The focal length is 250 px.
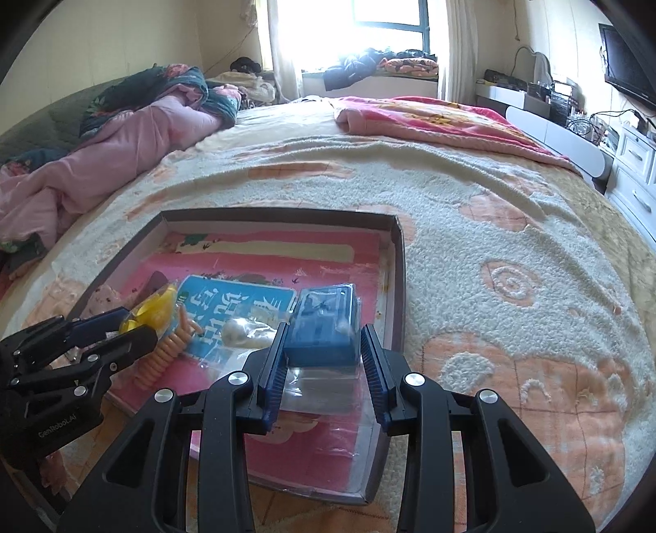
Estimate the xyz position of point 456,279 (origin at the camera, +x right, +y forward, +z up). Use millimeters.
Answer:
(119, 206, -9)

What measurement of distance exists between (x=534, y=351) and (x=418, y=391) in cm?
15.3

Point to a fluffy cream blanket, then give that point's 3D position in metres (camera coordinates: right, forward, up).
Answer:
(492, 245), at (0.183, 0.231, 0.025)

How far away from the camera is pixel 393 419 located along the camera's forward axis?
0.208ft

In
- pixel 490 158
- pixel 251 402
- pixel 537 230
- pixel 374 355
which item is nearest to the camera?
pixel 251 402

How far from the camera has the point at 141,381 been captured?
13.5 centimetres

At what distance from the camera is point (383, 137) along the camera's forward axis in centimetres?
48.9

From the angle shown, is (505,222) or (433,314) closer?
(433,314)

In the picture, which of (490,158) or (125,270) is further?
(490,158)

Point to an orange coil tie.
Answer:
(172,349)

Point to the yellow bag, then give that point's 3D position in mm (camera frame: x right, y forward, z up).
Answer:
[158,305], at (-103, 129, -22)

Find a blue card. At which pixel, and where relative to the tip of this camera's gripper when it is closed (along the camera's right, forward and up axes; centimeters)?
(230,303), offset (-8.2, 7.4, 0.7)

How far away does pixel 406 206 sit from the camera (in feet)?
0.987

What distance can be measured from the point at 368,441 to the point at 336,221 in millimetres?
192

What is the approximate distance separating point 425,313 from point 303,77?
2.711m

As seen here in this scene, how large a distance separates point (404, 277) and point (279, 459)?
0.141 metres

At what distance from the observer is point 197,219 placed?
0.919 feet

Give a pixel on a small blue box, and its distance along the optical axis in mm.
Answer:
(324, 324), 104 mm

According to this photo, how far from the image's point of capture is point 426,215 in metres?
0.283

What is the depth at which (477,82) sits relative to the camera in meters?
1.684

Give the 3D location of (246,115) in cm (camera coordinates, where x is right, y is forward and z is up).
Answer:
(-43.3, 113.8, 84.0)

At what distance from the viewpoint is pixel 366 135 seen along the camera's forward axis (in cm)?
51.3
